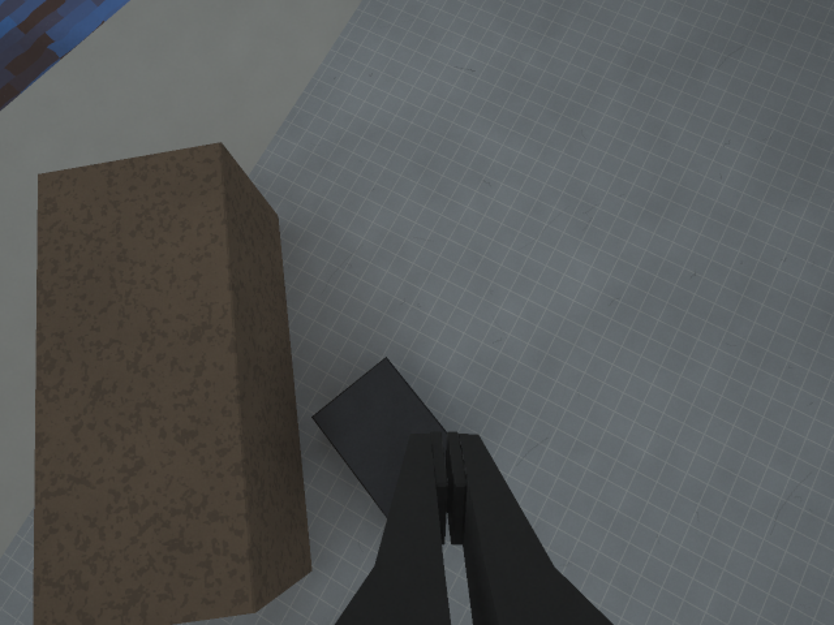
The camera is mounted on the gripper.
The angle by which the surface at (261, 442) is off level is 90 degrees.
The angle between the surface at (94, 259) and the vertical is 90 degrees.
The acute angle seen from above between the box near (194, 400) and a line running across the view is 82 degrees.
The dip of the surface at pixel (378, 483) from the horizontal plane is 0 degrees.
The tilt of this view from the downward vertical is 14 degrees.
